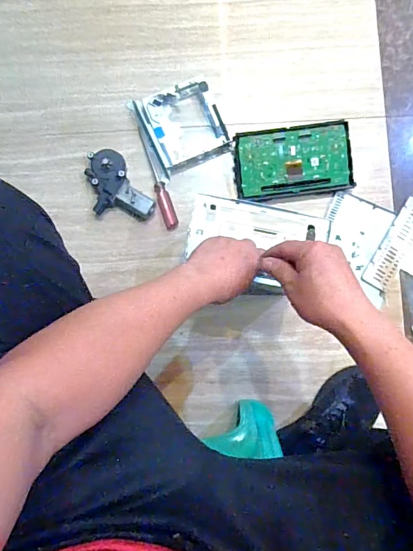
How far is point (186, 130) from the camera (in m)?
0.729
